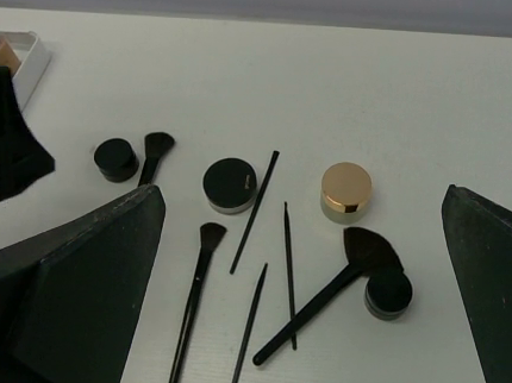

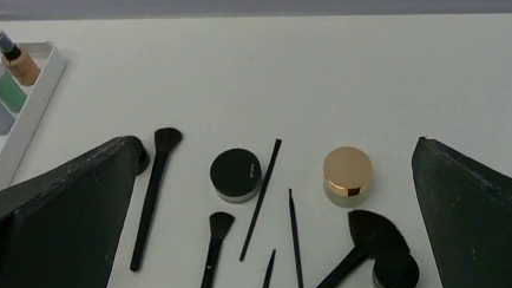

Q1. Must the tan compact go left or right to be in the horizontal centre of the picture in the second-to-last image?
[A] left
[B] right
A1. [A] left

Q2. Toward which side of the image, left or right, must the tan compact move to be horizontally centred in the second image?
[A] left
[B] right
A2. [A] left

